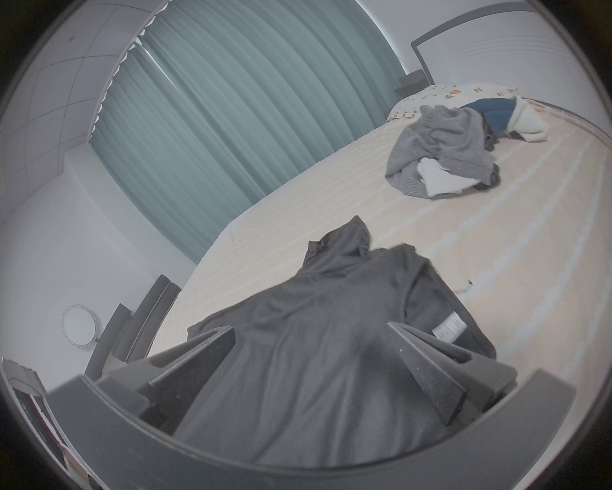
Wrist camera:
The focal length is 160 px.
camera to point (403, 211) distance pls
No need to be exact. 11 in.
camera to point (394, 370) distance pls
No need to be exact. 5 in.
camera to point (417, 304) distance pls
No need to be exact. 6 in.
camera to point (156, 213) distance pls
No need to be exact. 66 in.
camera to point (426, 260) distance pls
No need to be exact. 7 in.
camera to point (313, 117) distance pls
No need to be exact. 45 in.
